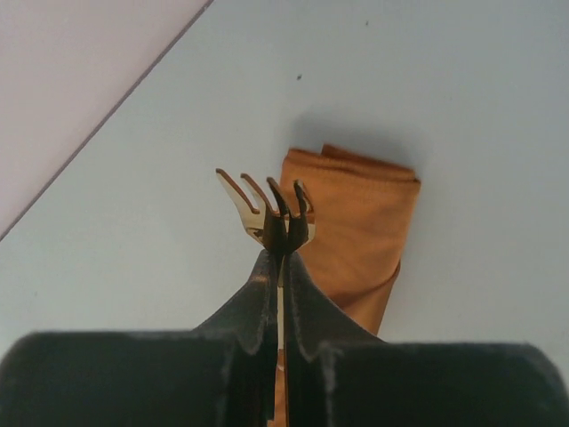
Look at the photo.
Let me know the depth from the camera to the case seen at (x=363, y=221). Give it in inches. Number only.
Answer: 10.0
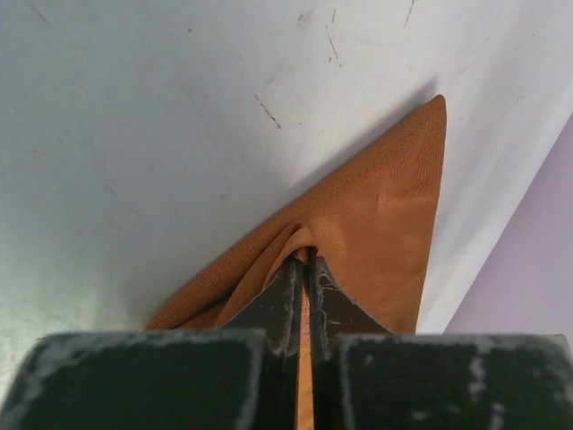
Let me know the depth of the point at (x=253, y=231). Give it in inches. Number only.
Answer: 5.1
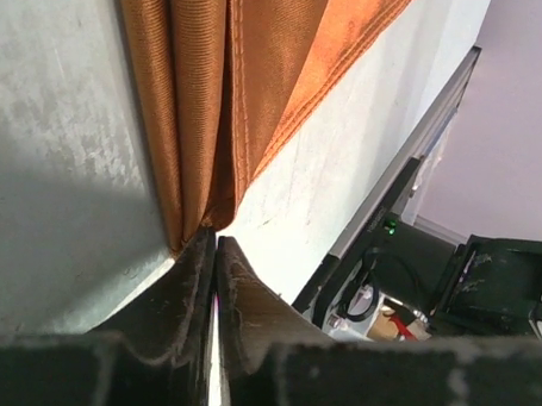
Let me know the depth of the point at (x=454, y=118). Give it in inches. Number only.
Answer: 26.1
